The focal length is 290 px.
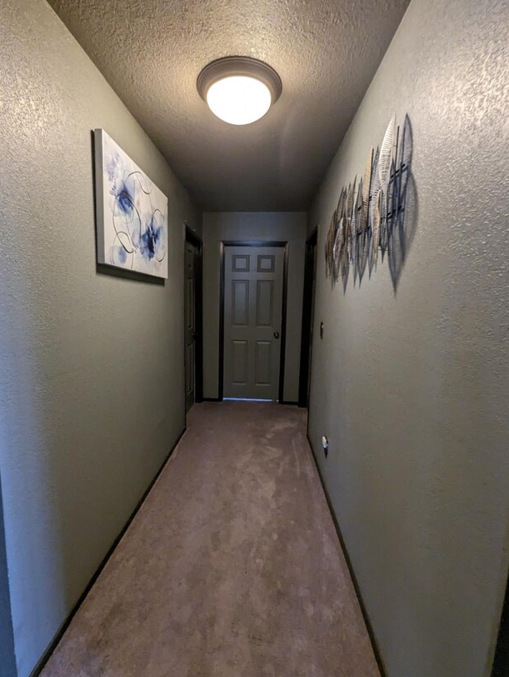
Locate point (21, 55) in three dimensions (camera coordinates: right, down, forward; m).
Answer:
(-0.72, -0.88, 0.88)

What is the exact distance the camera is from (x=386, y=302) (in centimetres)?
115

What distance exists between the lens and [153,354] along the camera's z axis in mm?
2082

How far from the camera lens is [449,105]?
76 centimetres

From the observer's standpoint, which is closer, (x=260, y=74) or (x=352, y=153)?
(x=260, y=74)

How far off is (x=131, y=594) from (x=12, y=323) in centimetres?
131

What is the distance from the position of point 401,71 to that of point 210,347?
316cm

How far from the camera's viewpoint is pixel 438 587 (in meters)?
0.77

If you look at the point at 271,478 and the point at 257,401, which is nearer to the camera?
the point at 271,478

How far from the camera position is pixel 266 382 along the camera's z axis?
389 centimetres

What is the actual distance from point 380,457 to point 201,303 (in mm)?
2908

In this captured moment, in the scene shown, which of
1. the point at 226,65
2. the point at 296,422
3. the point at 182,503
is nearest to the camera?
the point at 226,65

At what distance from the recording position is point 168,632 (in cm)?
121

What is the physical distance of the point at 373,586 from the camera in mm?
1210

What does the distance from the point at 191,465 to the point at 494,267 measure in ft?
7.74

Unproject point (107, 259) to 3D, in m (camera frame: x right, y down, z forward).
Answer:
(-0.69, -0.37, 1.35)

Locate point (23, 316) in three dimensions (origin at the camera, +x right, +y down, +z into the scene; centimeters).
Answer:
(-75, -7, 95)

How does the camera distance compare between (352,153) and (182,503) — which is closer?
(352,153)

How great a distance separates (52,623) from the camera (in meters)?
1.13

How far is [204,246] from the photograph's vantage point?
360 cm

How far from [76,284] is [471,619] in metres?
1.56

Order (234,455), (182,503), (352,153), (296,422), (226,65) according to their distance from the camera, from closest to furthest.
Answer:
1. (226,65)
2. (352,153)
3. (182,503)
4. (234,455)
5. (296,422)

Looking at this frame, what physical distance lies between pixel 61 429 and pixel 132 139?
154 cm
